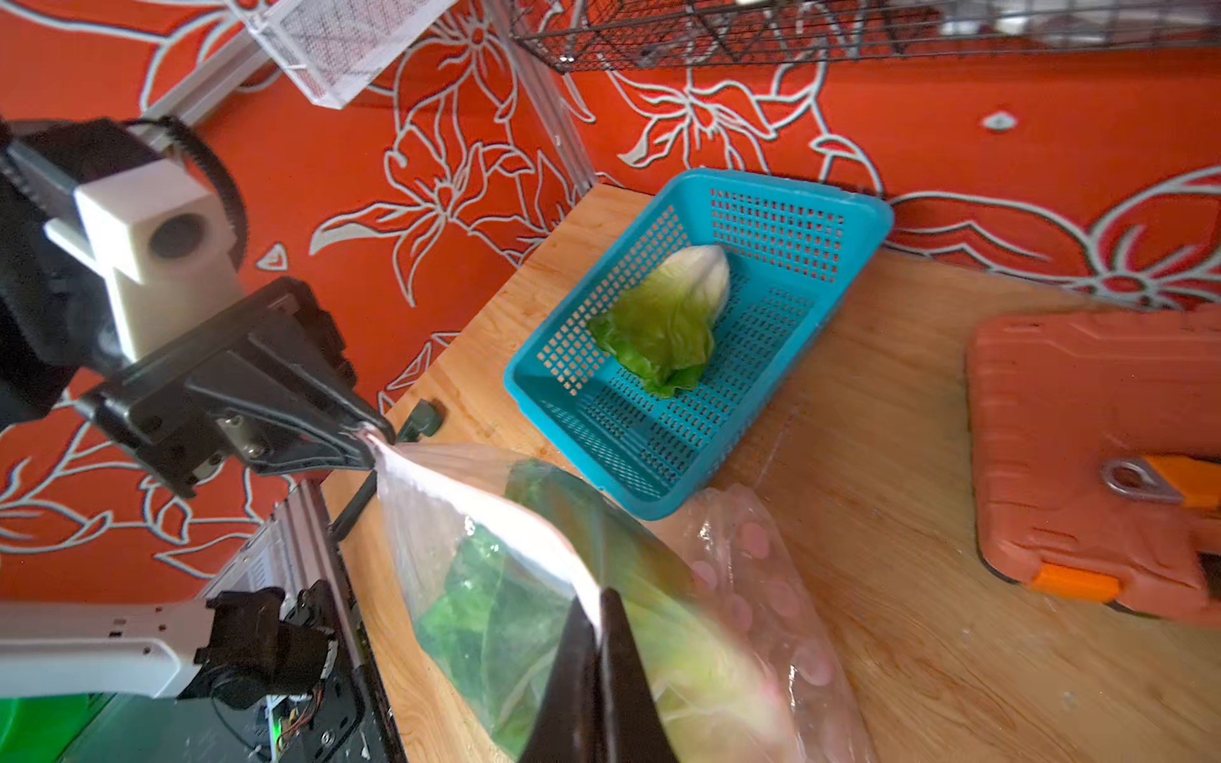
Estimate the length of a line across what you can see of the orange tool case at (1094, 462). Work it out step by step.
Physical size ≈ 19.2 cm
Endpoints: (1094, 313), (1094, 599)
Size in the image = 599 - 313 = 286 px
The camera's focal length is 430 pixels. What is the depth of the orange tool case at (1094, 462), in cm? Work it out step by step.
Depth = focal length * physical size / size in the image = 430 * 19.2 / 286 = 28.9 cm
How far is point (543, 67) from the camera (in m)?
0.71
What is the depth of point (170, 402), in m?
0.18
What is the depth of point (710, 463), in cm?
34.0
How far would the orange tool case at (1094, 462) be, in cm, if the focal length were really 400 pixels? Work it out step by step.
Depth = focal length * physical size / size in the image = 400 * 19.2 / 286 = 26.9 cm
